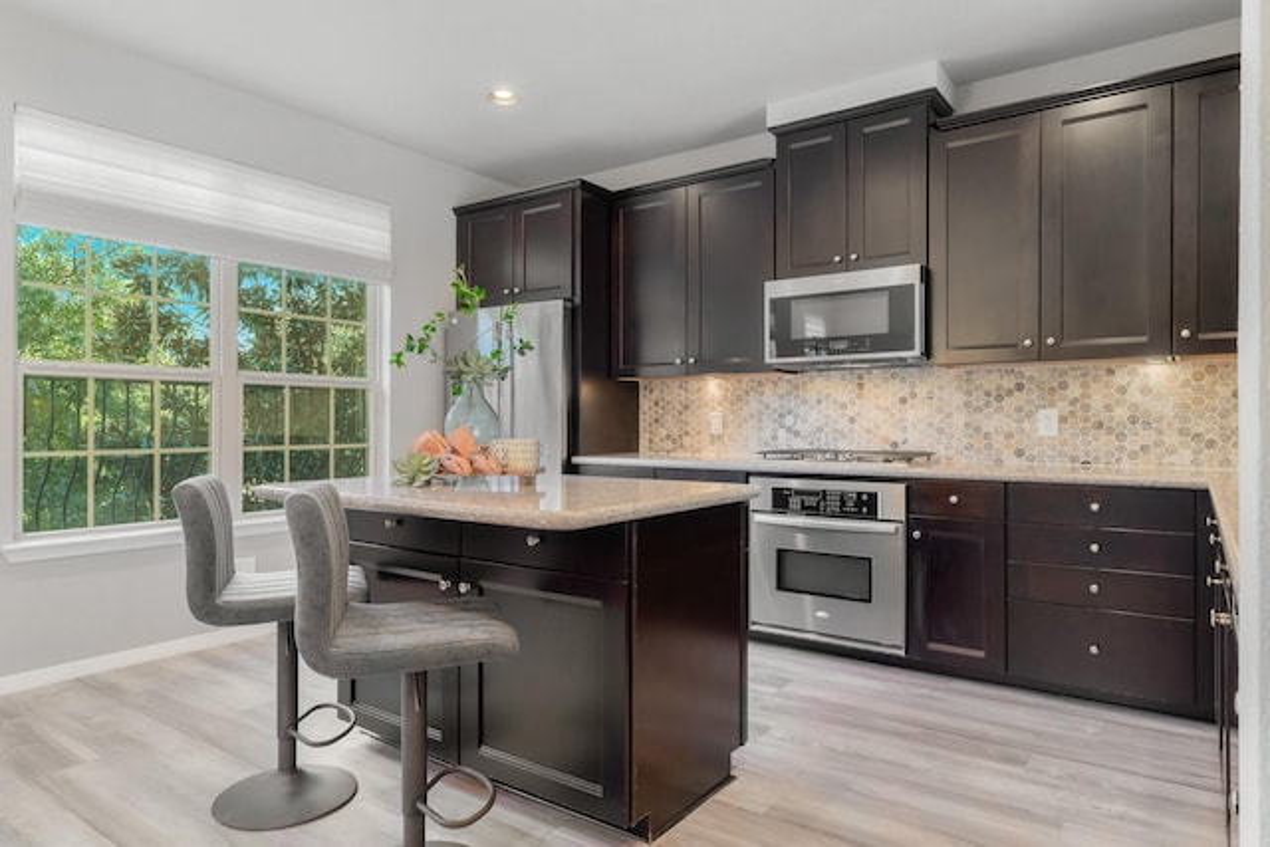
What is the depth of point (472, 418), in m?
2.588
